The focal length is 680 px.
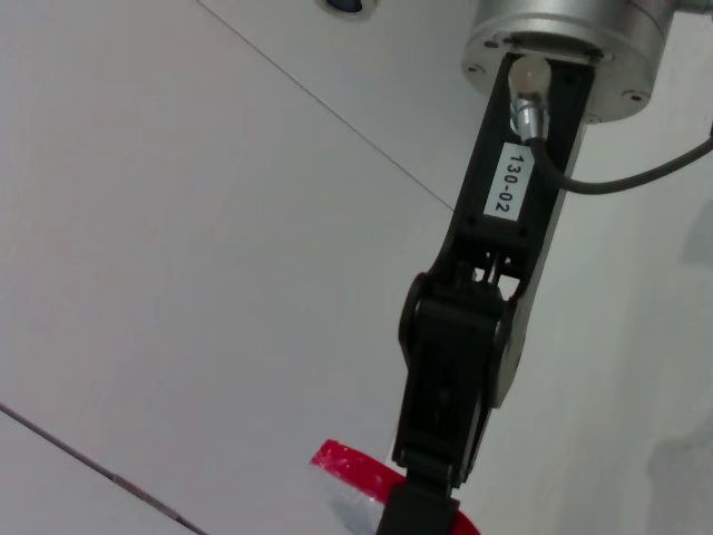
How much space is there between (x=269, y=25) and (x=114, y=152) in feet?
0.660

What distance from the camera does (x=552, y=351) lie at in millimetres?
437

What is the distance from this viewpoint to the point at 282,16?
1.976 ft

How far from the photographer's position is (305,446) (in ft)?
1.563

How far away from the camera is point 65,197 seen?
1.428ft

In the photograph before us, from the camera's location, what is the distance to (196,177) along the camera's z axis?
500 mm

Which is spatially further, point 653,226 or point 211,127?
point 211,127

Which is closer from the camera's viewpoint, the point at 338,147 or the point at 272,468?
the point at 272,468

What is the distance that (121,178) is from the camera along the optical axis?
464 millimetres

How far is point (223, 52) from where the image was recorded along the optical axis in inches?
21.86

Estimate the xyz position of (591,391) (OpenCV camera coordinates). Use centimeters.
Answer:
(13.7, 6.9, 38.6)

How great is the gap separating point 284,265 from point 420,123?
234mm

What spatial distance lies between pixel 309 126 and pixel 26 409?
320 millimetres

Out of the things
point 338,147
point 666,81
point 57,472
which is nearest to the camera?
point 57,472

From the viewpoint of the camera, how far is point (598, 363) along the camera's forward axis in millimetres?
393

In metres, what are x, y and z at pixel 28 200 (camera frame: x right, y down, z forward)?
(-0.196, -0.043, 0.419)

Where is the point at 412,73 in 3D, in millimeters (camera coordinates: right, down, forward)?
(64, -197, 681)

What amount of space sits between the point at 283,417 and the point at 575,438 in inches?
7.72

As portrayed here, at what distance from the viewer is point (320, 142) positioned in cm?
58.5

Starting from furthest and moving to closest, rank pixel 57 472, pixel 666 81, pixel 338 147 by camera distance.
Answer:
1. pixel 338 147
2. pixel 666 81
3. pixel 57 472

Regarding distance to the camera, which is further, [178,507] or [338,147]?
[338,147]

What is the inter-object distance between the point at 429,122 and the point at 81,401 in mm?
424

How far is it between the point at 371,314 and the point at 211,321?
5.59 inches
